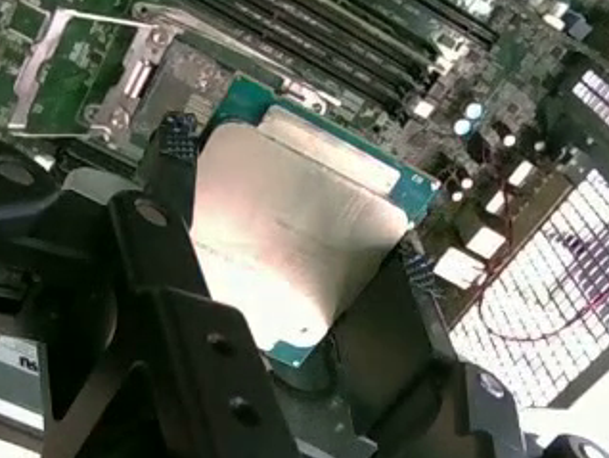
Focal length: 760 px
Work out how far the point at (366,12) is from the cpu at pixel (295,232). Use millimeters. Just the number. 229
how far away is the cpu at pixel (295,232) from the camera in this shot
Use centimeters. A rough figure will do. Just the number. 15
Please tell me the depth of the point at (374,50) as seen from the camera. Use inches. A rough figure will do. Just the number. 14
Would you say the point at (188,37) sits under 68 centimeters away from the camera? yep
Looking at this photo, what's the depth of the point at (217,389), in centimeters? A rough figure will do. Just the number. 8
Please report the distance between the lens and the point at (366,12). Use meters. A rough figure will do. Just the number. 0.35
